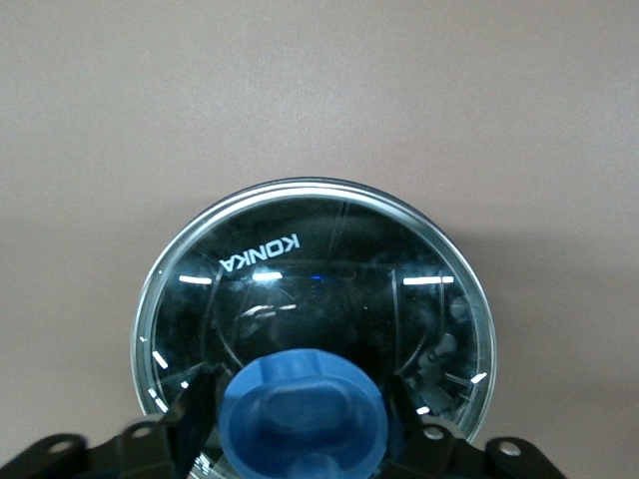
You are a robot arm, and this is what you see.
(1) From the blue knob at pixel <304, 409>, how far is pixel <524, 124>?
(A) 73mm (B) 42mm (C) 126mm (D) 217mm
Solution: D
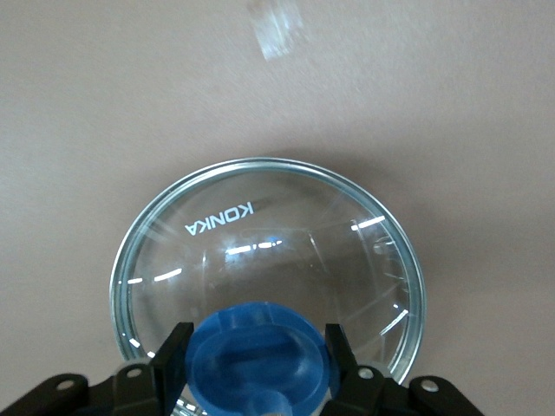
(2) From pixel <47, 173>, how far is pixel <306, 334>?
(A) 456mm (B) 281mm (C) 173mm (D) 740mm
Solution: C
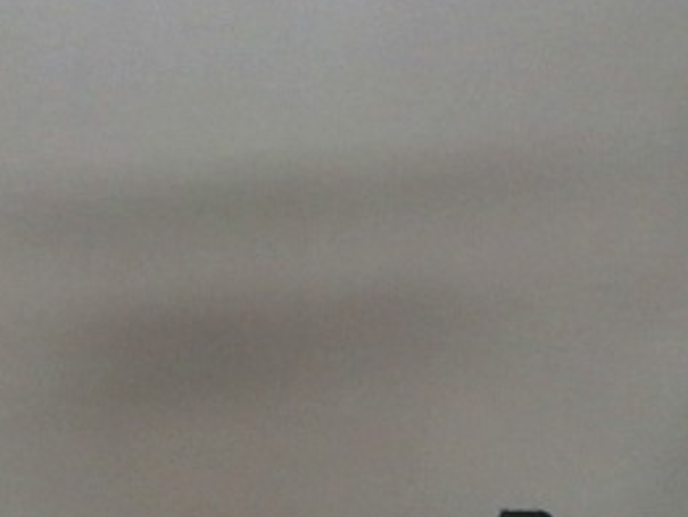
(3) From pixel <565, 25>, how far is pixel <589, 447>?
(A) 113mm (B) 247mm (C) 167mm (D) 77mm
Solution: B
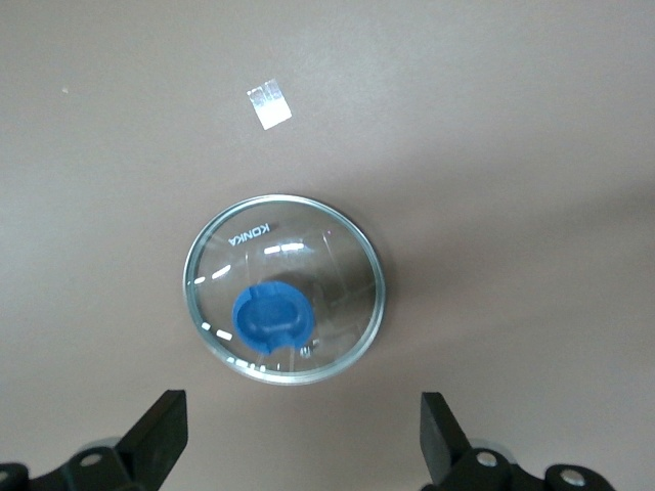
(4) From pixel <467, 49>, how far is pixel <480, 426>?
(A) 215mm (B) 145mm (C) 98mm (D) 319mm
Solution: D
